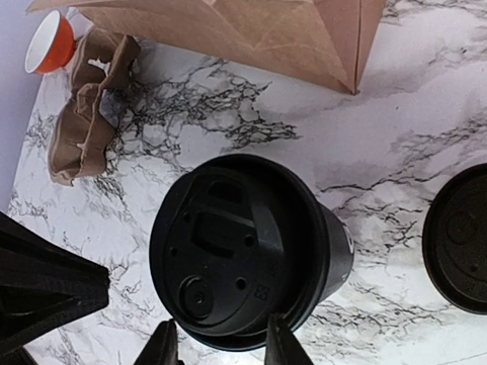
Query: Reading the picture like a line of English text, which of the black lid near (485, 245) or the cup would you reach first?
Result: the cup
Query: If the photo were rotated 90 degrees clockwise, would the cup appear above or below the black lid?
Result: above
